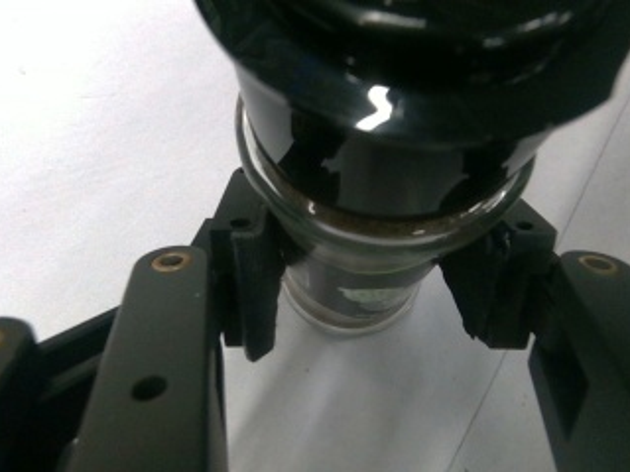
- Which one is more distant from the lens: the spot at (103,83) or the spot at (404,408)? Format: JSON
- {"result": "spot at (103,83)"}
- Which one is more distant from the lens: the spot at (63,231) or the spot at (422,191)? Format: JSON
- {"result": "spot at (63,231)"}
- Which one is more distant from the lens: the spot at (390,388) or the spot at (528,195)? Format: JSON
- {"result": "spot at (528,195)"}
